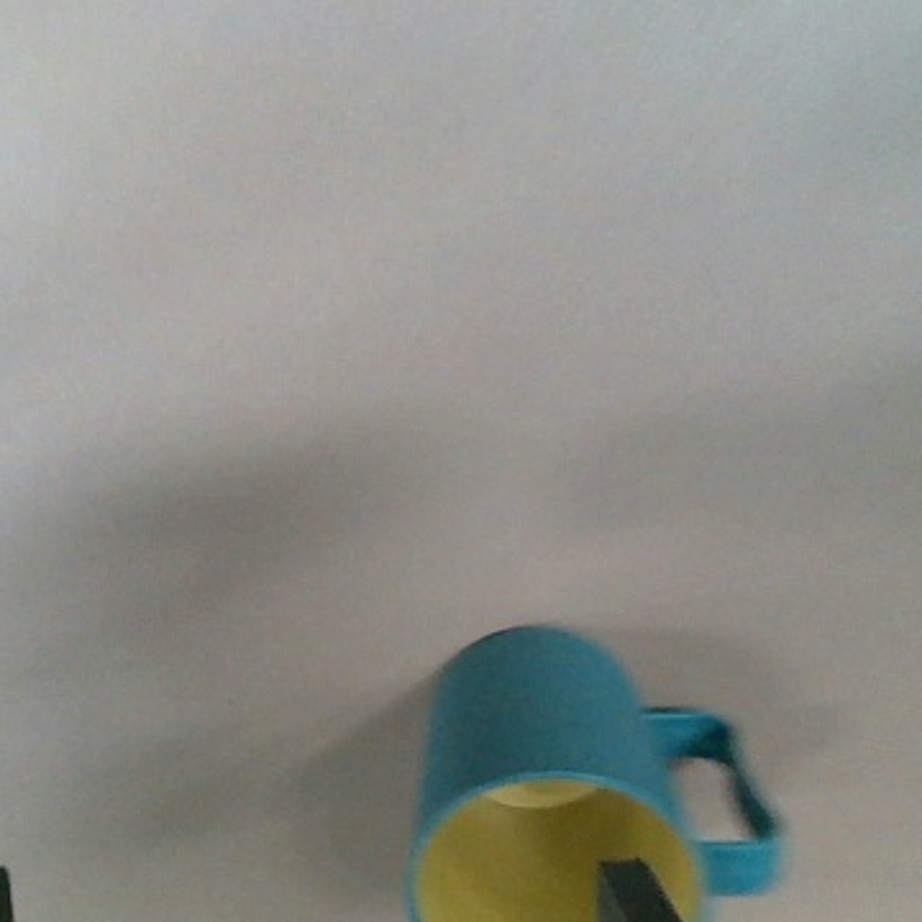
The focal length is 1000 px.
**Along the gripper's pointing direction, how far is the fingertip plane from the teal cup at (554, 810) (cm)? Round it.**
16

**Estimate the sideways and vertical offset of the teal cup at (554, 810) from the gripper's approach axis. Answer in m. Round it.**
right by 0.07; down by 0.06

